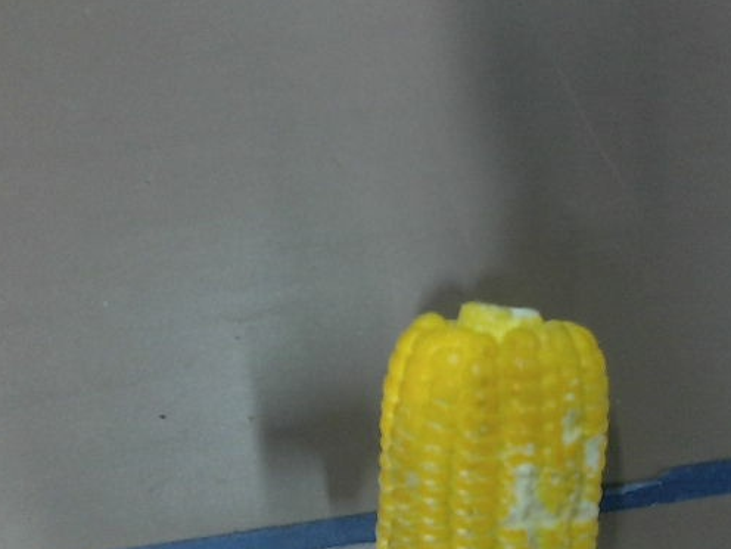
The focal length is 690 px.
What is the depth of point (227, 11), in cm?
17.0
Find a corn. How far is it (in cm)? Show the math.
Location: (494, 409)
Opposite edges: (381, 489), (599, 497)
Apparent size = √((599 - 381)² + (497 - 489)²) = 218 px
True size ≈ 4.9 cm
Depth = focal length · true size / apparent size = 690 · 4.9 / 218 = 15.5 cm
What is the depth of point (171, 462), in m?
0.189
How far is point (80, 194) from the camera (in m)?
0.177
